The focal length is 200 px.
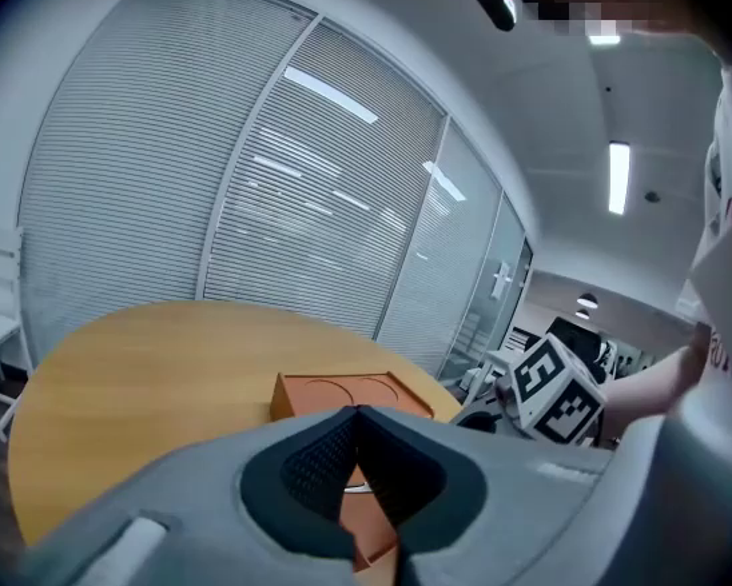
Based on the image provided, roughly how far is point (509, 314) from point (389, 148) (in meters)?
3.38

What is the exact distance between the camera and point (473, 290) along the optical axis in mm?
2047

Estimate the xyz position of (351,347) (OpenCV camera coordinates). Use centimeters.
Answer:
(-5.1, 20.0, 71.6)

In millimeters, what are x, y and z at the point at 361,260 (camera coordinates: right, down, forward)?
(-28, -193, 1201)

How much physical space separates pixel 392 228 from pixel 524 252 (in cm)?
297.2

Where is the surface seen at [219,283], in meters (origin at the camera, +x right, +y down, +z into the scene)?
(-0.668, -0.052, 0.804)

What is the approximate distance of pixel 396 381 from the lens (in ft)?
1.32

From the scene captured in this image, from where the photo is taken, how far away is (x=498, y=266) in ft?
7.48

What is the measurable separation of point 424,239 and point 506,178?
5.430 ft

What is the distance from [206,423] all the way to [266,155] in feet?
3.34

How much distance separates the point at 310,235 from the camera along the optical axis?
0.99 meters

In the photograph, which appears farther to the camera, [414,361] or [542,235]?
[542,235]

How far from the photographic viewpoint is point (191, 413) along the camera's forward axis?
21.2 cm

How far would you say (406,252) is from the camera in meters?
1.36

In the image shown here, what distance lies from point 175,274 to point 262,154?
656mm

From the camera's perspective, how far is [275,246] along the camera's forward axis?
2.991 feet

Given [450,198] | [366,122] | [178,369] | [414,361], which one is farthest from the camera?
[414,361]

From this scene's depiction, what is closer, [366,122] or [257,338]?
[257,338]

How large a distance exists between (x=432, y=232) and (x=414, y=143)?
0.64 metres

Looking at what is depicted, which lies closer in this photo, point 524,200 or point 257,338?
point 257,338

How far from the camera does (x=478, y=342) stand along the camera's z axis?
8.432 feet

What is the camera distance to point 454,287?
71.87 inches

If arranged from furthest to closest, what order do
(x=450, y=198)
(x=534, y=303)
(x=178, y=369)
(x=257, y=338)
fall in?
1. (x=534, y=303)
2. (x=450, y=198)
3. (x=257, y=338)
4. (x=178, y=369)
